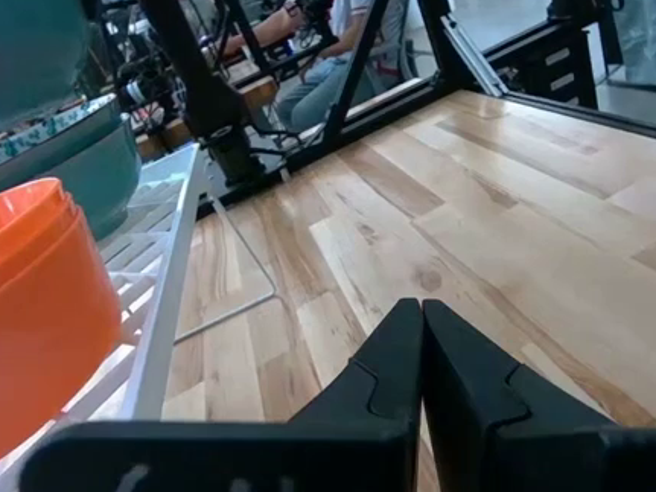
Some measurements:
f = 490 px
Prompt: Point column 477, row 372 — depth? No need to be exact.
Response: ~7 centimeters

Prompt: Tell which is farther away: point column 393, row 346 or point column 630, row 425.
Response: Point column 630, row 425

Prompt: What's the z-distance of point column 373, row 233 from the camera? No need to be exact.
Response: ~50 centimeters

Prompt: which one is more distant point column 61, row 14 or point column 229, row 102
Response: Point column 229, row 102

